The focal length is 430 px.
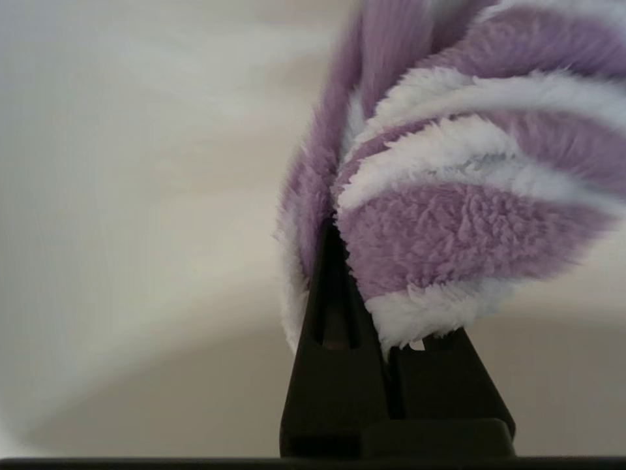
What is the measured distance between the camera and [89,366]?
22.5 cm

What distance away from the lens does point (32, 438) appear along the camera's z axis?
0.201 m

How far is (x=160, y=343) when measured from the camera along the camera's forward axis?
0.241 meters

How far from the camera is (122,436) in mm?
203

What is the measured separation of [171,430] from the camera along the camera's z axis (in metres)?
0.205
